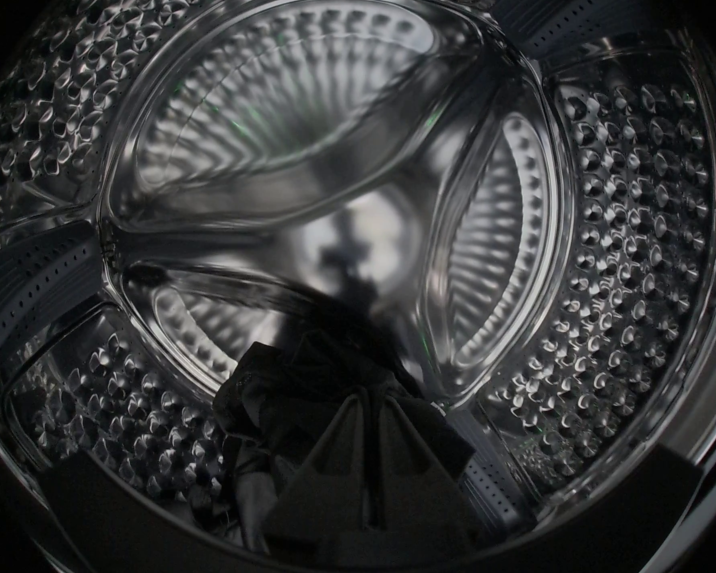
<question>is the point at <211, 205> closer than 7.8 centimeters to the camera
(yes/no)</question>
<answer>No</answer>
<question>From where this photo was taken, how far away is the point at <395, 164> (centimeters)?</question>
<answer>Approx. 11.9 centimeters</answer>
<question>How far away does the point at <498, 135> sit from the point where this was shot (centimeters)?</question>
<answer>Approx. 13.7 centimeters</answer>
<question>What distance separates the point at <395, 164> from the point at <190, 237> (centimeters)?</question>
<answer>Approx. 15.4 centimeters</answer>
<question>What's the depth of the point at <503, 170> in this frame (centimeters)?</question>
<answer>Approx. 15.2 centimeters</answer>
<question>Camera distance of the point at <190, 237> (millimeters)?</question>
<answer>Approx. 130 millimeters</answer>
